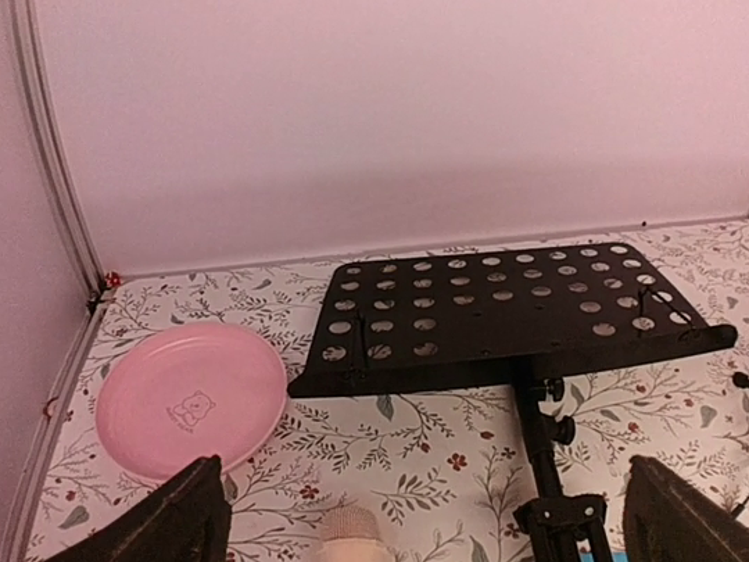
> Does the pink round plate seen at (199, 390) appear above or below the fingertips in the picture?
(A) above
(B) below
A
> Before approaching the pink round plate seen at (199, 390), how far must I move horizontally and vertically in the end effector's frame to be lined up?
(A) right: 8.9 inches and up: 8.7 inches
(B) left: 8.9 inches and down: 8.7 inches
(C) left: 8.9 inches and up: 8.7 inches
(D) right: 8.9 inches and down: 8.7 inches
B
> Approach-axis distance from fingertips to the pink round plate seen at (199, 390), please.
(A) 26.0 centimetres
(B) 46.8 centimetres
A
